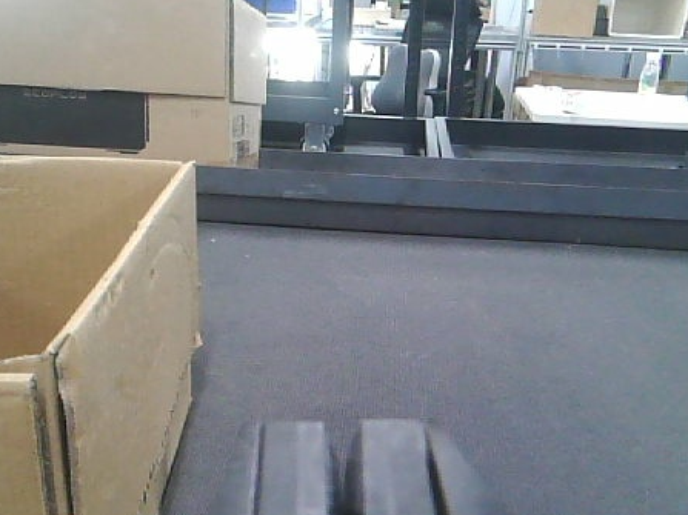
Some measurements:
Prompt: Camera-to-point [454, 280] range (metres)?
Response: around 0.874 m

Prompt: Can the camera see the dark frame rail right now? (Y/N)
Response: Y

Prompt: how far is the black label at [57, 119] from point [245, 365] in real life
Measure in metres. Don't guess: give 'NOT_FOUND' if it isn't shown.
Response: around 0.525 m

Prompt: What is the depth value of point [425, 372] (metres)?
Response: around 0.676 m

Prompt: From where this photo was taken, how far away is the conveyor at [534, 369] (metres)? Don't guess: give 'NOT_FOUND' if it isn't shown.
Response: around 0.688 m

